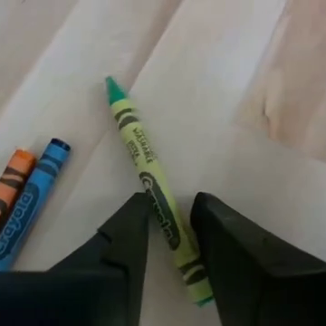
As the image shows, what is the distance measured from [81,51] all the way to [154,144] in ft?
0.137

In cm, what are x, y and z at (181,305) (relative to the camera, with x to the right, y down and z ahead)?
(0.5, 3.6, 7.4)

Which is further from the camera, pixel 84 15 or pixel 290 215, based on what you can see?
pixel 84 15

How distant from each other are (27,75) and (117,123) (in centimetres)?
3.7

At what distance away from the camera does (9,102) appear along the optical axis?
0.300 feet

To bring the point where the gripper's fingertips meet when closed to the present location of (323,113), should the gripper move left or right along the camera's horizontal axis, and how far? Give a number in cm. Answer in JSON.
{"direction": "right", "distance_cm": 4.1}

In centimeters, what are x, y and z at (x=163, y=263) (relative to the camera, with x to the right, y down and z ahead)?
(0.0, 2.6, 7.6)

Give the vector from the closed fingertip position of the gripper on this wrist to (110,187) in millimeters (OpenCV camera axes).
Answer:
(-21, -11, -29)

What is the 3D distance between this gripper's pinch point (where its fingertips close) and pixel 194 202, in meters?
0.029

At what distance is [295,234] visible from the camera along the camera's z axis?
78 millimetres

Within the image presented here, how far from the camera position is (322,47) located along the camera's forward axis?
0.301ft

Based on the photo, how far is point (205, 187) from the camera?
0.081 m

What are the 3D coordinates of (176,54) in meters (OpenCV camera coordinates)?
(0.004, -0.034, 0.092)

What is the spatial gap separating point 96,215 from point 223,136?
0.041 metres

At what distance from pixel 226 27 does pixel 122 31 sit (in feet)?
0.110

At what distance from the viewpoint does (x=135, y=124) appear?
8.1 centimetres

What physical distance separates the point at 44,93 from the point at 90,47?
0.021m

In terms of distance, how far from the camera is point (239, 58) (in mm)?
90

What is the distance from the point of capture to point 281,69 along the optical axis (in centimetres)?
9.0

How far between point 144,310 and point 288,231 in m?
0.042

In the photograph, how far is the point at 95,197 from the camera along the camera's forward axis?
0.264 feet

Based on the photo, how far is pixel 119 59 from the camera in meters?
0.094
